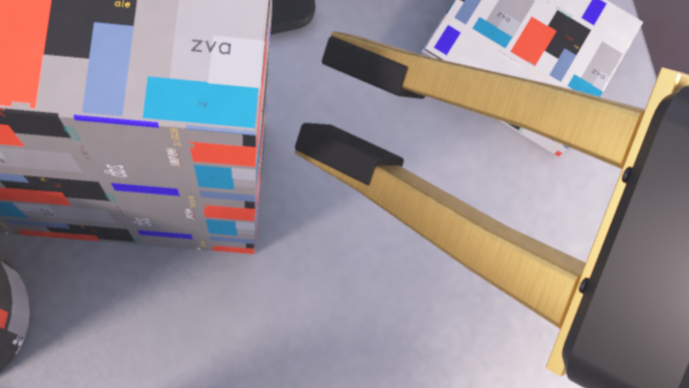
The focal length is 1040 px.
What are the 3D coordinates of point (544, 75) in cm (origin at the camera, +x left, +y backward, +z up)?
(-9.6, -50.0, 5.7)

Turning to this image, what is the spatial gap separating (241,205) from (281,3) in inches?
6.34

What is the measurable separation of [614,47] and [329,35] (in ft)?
0.462

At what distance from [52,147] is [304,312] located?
7.68 inches

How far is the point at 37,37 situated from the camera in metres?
0.295

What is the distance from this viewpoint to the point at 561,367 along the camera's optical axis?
1.022ft

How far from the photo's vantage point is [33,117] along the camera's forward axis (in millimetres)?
294

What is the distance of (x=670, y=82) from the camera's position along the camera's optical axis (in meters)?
0.291

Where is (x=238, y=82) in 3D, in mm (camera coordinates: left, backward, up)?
(30, -297, 32)

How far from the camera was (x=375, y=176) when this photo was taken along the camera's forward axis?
351mm

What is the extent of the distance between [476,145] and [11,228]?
0.225 m

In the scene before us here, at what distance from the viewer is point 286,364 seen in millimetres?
487

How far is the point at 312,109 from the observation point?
515 millimetres

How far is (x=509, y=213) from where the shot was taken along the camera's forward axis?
1.680ft

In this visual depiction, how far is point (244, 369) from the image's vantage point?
485 mm

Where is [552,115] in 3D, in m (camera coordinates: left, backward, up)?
(-0.062, -0.311, 0.024)
